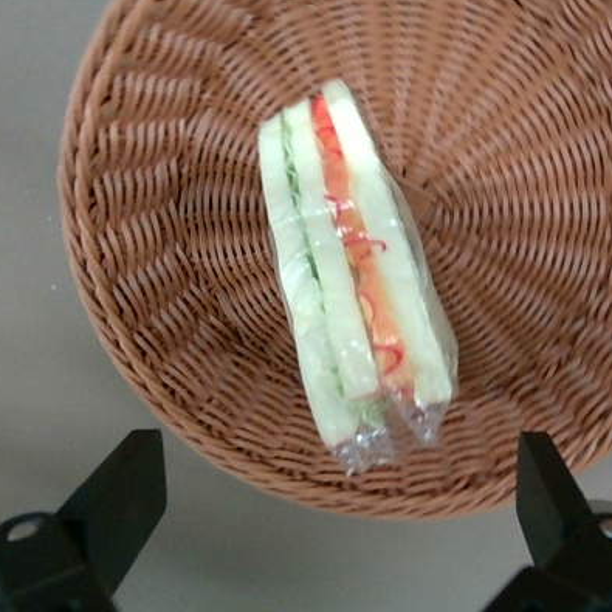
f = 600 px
> distance gripper fingertips→the sandwich at (347, 288)? Answer in cm. Leave out the unit.
6.6
